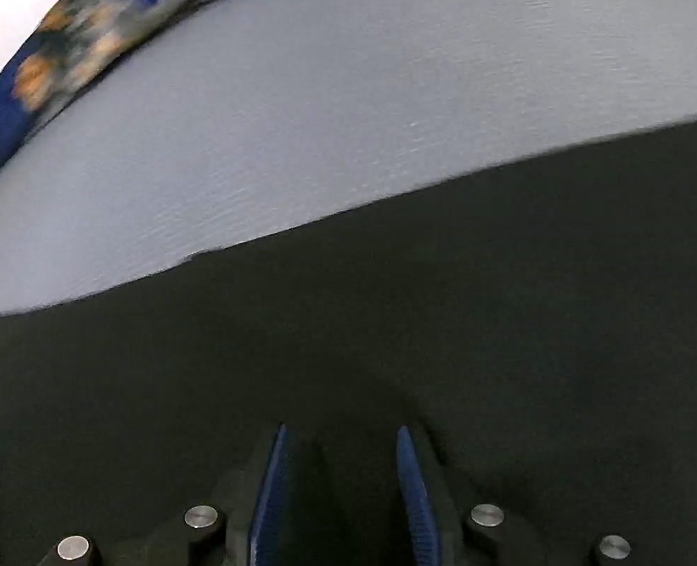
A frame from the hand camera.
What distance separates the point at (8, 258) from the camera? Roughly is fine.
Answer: roughly 330 mm
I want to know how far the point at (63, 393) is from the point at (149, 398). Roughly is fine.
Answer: roughly 76 mm
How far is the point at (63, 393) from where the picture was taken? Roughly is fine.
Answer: roughly 194 mm
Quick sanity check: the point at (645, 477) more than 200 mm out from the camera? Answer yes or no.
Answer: no
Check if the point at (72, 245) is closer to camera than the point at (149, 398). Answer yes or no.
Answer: no
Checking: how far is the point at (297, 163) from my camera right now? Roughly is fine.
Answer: roughly 197 mm
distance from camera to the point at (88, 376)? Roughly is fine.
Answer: roughly 191 mm
